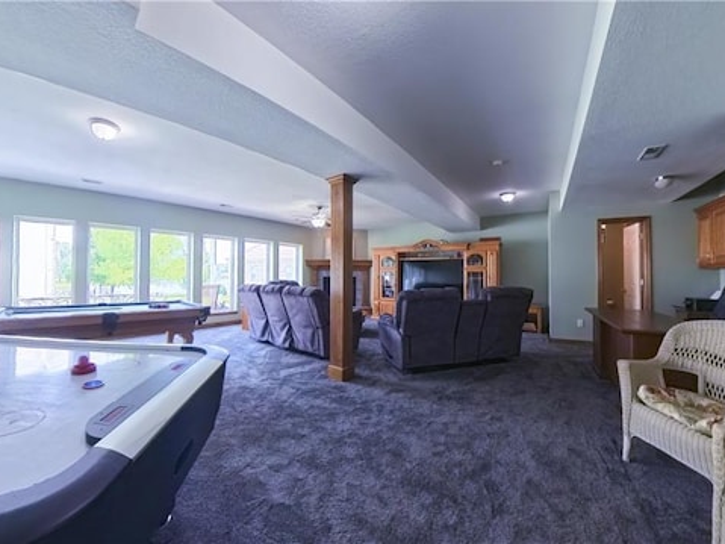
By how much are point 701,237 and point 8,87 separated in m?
7.07

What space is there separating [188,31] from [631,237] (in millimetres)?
7036

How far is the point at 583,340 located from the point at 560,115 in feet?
12.4

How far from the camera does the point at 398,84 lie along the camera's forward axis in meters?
2.36

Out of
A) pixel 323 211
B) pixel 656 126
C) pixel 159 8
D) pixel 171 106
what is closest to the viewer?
pixel 159 8

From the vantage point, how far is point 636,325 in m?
3.01

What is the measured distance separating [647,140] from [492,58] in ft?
4.89

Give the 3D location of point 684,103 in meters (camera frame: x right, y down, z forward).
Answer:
(1.88, -0.98, 2.12)

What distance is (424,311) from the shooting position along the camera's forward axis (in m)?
3.79

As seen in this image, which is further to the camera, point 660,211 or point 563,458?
point 660,211

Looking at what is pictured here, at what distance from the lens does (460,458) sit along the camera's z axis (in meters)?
2.11

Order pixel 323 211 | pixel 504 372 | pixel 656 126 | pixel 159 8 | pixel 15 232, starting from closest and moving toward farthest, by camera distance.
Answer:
pixel 159 8 < pixel 656 126 < pixel 504 372 < pixel 15 232 < pixel 323 211

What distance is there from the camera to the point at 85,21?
1.39 meters

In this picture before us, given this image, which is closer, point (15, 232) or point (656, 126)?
point (656, 126)

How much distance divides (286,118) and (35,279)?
5.24m

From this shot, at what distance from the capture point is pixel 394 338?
402cm

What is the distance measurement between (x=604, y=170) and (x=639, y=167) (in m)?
0.28

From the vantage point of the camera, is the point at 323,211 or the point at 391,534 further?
the point at 323,211

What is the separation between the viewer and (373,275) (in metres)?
8.29

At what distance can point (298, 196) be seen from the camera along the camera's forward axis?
224 inches

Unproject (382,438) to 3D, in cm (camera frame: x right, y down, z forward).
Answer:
(12, 110, 234)

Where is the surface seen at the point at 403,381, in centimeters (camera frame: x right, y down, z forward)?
(40, 110, 358)

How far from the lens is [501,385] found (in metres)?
3.46
